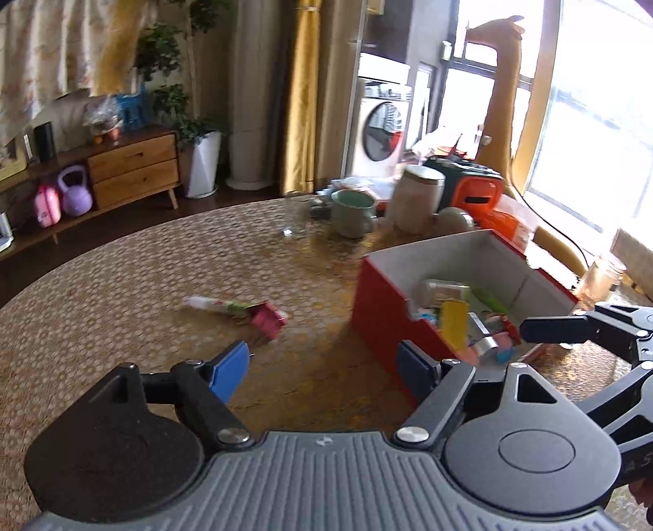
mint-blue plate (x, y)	Not in frame
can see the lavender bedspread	0
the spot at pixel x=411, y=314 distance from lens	305 millimetres
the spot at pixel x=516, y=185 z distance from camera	1119 millimetres
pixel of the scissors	Not in view
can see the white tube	1
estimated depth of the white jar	585 millimetres
